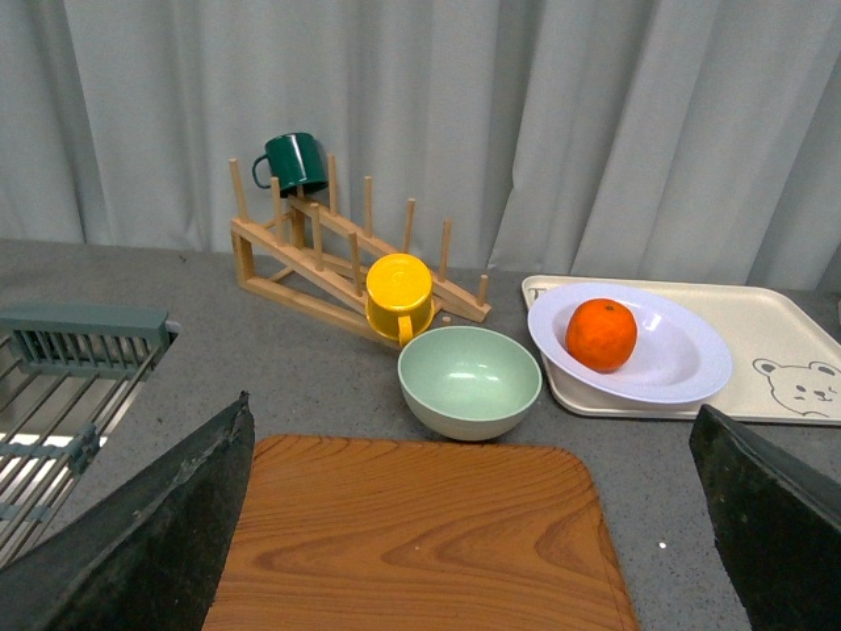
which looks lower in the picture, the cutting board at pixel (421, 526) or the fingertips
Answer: the cutting board at pixel (421, 526)
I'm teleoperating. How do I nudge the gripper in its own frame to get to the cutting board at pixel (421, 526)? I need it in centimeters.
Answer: 0.9 cm left, then 27.5 cm down, then 19.7 cm forward
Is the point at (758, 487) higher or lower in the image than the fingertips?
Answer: lower
